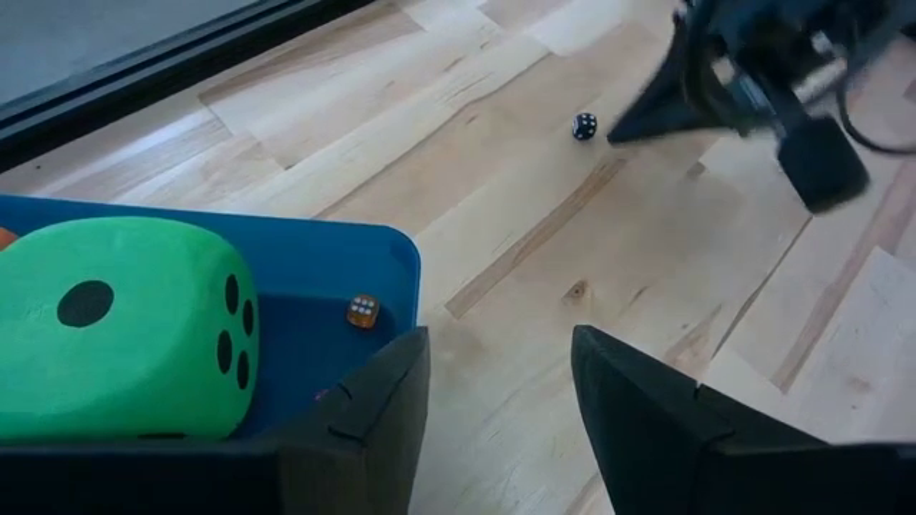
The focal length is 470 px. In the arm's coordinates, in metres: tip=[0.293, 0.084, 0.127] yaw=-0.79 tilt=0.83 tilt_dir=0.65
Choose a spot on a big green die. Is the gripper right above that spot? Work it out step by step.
Big green die: pixel (122, 328)
Going straight down, the gripper lands at: (443, 426)
Error right in the picture ~ -0.120 m
Error up in the picture ~ 0.018 m
Picture right, in the arm's axes = (cos(yaw), sin(yaw)) = (cos(-0.79), sin(-0.79)) = (0.704, -0.710)
Picture up, in the arm's axes = (-sin(yaw), cos(yaw)) = (0.710, 0.704)
Move = error right * picture right + error up * picture up = -0.120 * (0.704, -0.710) + 0.018 * (0.710, 0.704) = (-0.072, 0.098) m
Goal = tip + move = (0.293, 0.084) + (-0.072, 0.098) = (0.221, 0.182) m
Distance to move = sqrt((-0.072)**2 + 0.098**2) = 0.122 m
Lined up (within 0.02 m)? 0.122 >= 0.02, so no
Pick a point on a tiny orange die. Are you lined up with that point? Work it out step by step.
Tiny orange die: pixel (362, 311)
Going straight down, the gripper lands at: (443, 426)
Error right in the picture ~ -0.046 m
Error up in the picture ~ 0.055 m
Picture right, in the arm's axes = (cos(yaw), sin(yaw)) = (cos(-0.79), sin(-0.79)) = (0.704, -0.710)
Picture up, in the arm's axes = (-sin(yaw), cos(yaw)) = (0.710, 0.704)
Move = error right * picture right + error up * picture up = -0.046 * (0.704, -0.710) + 0.055 * (0.710, 0.704) = (0.007, 0.071) m
Goal = tip + move = (0.293, 0.084) + (0.007, 0.071) = (0.300, 0.155) m
Distance to move = sqrt(0.007**2 + 0.071**2) = 0.071 m
Lined up (within 0.02 m)? 0.071 >= 0.02, so no
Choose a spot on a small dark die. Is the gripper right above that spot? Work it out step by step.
Small dark die: pixel (584, 128)
Going straight down, the gripper lands at: (443, 426)
Error right in the picture ~ 0.097 m
Error up in the picture ~ 0.204 m
Picture right, in the arm's axes = (cos(yaw), sin(yaw)) = (cos(-0.79), sin(-0.79)) = (0.704, -0.710)
Picture up, in the arm's axes = (-sin(yaw), cos(yaw)) = (0.710, 0.704)
Move = error right * picture right + error up * picture up = 0.097 * (0.704, -0.710) + 0.204 * (0.710, 0.704) = (0.213, 0.075) m
Goal = tip + move = (0.293, 0.084) + (0.213, 0.075) = (0.506, 0.159) m
Distance to move = sqrt(0.213**2 + 0.075**2) = 0.226 m
Lined up (within 0.02 m)? 0.226 >= 0.02, so no
